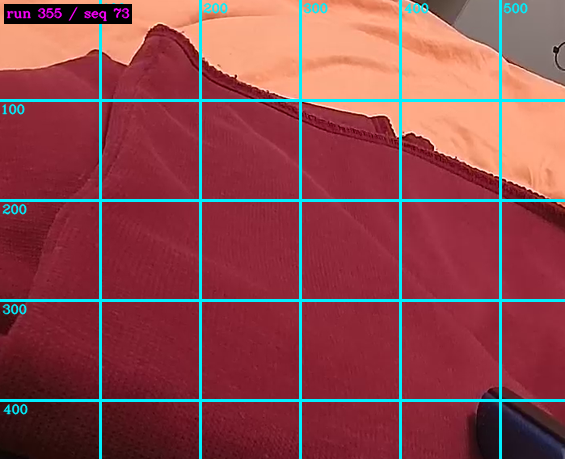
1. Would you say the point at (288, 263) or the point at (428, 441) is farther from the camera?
The point at (288, 263).
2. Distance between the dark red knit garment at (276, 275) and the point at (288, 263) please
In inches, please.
0.4 inches.
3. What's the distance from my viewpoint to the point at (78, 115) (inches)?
7.8 inches.
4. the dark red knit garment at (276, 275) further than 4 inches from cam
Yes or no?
Yes.
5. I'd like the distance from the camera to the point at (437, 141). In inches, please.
15.8 inches.
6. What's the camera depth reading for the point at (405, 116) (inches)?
15.8 inches.
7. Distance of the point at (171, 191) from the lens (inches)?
7.1 inches.
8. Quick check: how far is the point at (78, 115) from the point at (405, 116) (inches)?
10.2 inches.
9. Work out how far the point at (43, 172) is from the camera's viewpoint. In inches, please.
6.3 inches.
